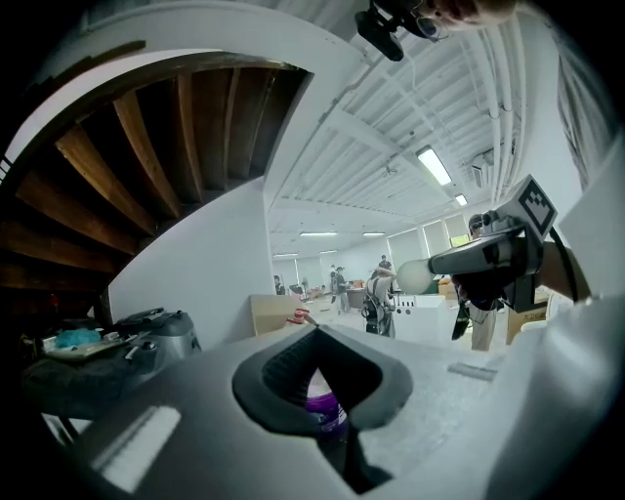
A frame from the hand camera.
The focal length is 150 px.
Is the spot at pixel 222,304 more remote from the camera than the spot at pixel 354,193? No.
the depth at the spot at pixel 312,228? 4.14 metres.
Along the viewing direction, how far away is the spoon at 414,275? 0.17 metres.
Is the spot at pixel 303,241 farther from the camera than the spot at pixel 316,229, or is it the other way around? The spot at pixel 303,241.
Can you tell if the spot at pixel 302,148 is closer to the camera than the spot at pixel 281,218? Yes.
